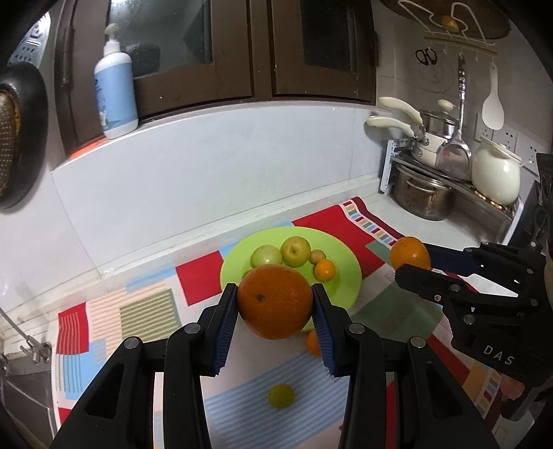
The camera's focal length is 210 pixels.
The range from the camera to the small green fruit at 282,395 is 17.1 cm.
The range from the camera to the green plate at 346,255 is 34.3 cm.
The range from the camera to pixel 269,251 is 31.4 cm.
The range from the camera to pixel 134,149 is 23.2 cm.
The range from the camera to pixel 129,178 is 24.9 cm.
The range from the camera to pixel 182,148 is 27.3 cm.
